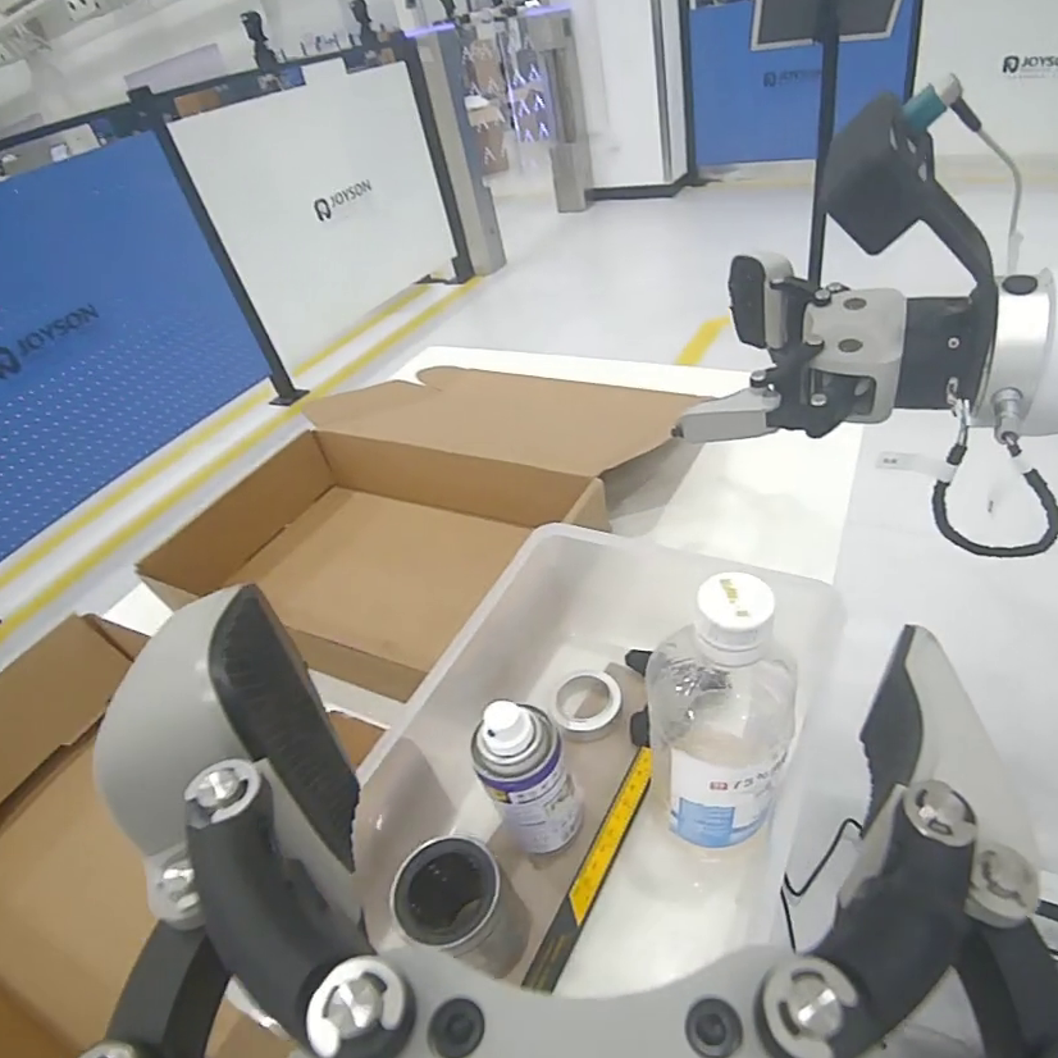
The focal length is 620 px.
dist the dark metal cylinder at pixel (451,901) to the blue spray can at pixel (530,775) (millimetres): 69
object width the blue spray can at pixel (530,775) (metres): 0.039
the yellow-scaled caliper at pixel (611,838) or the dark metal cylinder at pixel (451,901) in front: dark metal cylinder
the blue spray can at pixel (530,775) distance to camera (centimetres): 28.6
